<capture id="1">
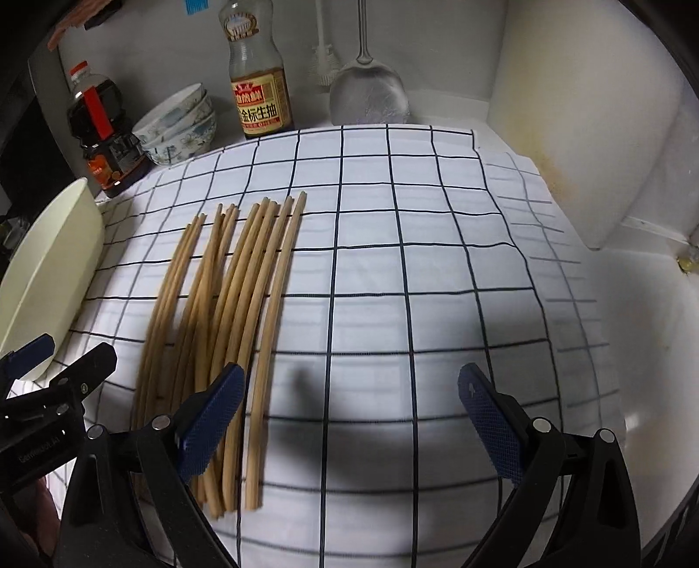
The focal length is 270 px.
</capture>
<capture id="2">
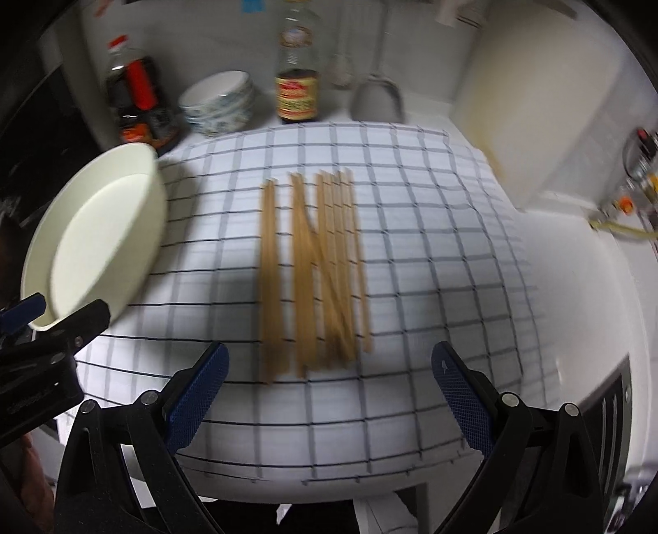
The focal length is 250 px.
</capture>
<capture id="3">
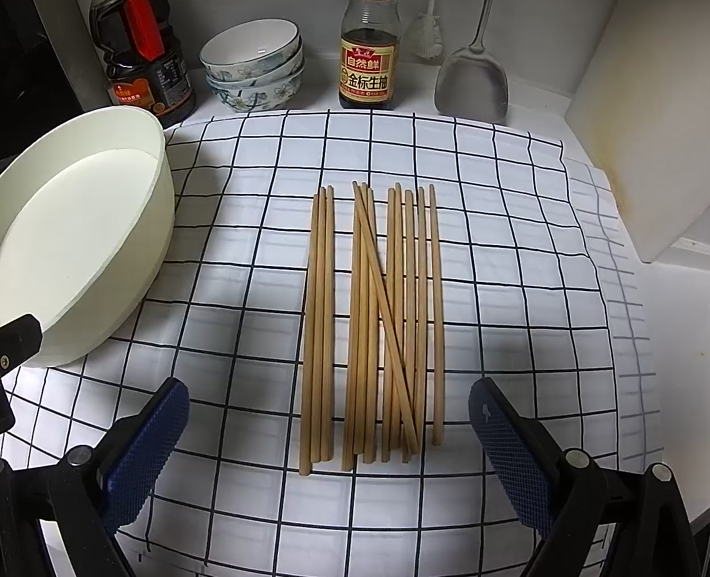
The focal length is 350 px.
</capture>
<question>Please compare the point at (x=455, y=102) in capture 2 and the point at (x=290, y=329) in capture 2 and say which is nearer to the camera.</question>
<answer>The point at (x=290, y=329) in capture 2.</answer>
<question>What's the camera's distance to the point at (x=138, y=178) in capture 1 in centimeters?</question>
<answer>29.9 cm.</answer>
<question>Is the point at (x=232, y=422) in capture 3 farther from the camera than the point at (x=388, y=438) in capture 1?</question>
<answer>Yes.</answer>
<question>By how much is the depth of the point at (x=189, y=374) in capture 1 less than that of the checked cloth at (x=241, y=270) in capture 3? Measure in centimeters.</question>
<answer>13.6 cm.</answer>
